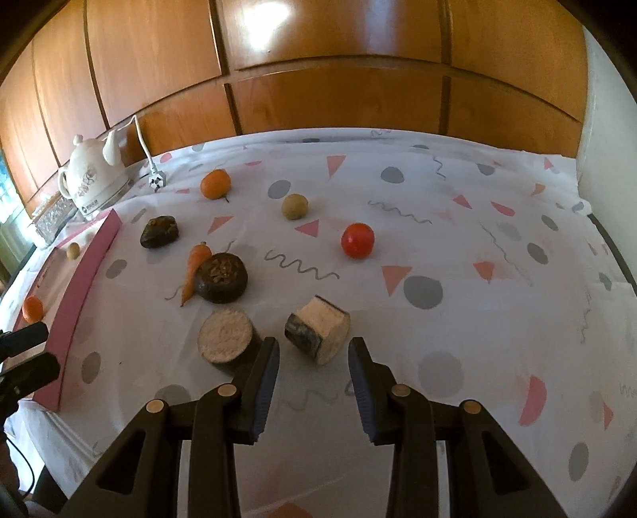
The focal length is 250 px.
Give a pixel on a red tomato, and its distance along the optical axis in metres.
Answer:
[357,240], 0.179 metres

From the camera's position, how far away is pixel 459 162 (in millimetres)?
245

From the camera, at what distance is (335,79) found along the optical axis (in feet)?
1.019

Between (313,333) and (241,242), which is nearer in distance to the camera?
(313,333)

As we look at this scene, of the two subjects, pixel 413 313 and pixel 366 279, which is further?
pixel 366 279

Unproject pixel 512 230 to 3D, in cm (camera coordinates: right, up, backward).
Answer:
(21.8, 5.1, -19.9)

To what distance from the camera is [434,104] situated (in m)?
0.307

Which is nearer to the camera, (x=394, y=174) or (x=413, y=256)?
(x=413, y=256)

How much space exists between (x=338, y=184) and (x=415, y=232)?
111 mm

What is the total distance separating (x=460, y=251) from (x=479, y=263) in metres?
0.020

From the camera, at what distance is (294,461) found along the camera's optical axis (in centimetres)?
9.7

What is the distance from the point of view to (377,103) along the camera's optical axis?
0.331 m

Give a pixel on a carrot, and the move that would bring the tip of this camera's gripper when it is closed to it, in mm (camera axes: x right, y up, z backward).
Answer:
(195,264), offset (-97, 47, -56)

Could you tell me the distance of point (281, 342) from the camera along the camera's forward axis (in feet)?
0.486

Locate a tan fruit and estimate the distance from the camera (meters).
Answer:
(294, 206), 0.227 meters

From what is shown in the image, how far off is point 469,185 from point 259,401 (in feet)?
1.046

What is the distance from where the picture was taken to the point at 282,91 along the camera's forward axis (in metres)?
0.337

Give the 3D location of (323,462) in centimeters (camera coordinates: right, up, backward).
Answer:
(0.5, -9.2, -9.6)

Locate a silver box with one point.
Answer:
(54, 215)

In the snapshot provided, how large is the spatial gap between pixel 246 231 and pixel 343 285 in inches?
4.60

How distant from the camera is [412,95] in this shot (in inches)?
12.04
